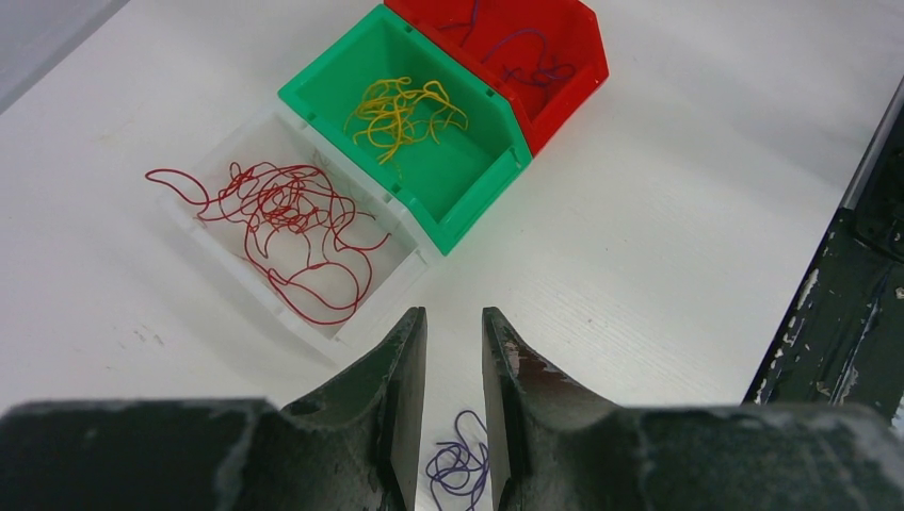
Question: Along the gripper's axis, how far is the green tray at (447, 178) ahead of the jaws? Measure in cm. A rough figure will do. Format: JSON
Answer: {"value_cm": 25}

